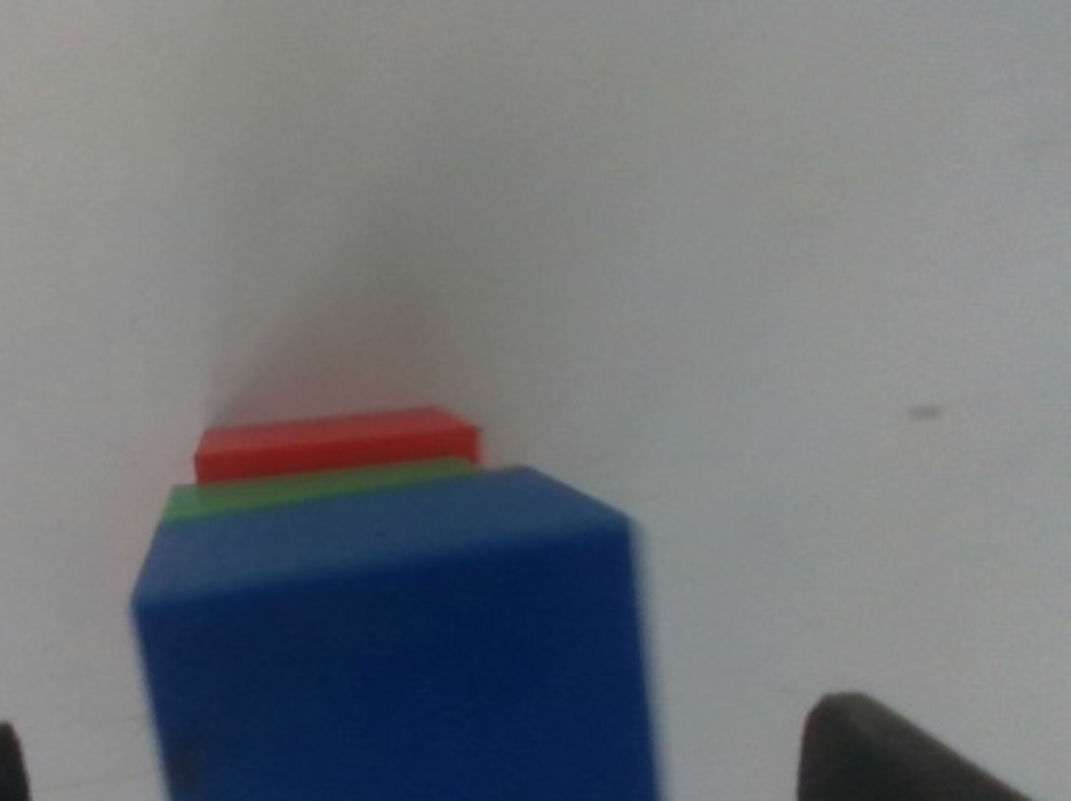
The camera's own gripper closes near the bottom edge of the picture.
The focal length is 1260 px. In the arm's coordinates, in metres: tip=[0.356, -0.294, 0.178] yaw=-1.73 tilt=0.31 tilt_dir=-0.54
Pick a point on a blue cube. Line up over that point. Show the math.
Blue cube: pixel (401, 721)
Where the gripper would land: (389, 685)
Offset right in the image ≈ 0.002 m
Offset up in the image ≈ -0.005 m
Image right, in the arm's axes = (cos(yaw), sin(yaw)) = (cos(-1.73), sin(-1.73)) = (-0.159, -0.987)
Image up, in the arm's axes = (-sin(yaw), cos(yaw)) = (0.987, -0.159)
Move = offset right · image right + offset up · image up = 0.002 · (-0.159, -0.987) + (-0.005) · (0.987, -0.159) = (-0.005, -0.001) m
New position = tip + move = (0.356, -0.294) + (-0.005, -0.001) = (0.351, -0.295) m
Distance to move = √((-0.005)² + (-0.001)²) = 0.005 m
Lined up before the move (within 0.02 m)? 0.005 < 0.02, so yes
